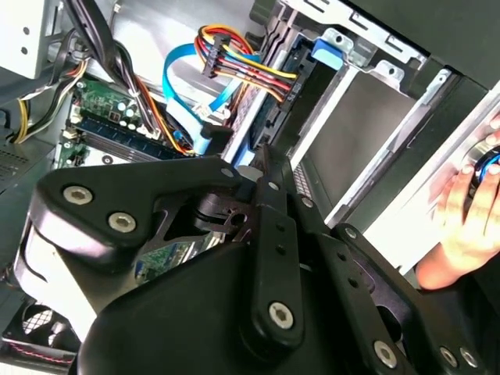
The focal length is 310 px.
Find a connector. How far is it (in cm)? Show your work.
Pixel: (221, 39)
Edges: (209, 76), (223, 34)
Size in pixels = √((223 − 209)² + (76 − 34)²) = 44 px
True size ≈ 2.4 cm
Depth = focal length × true size ÷ size in pixels = 310 × 2.4 ÷ 44 = 16.9 cm
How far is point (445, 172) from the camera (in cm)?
39.6
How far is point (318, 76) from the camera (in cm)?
17.6
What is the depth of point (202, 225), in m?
0.110
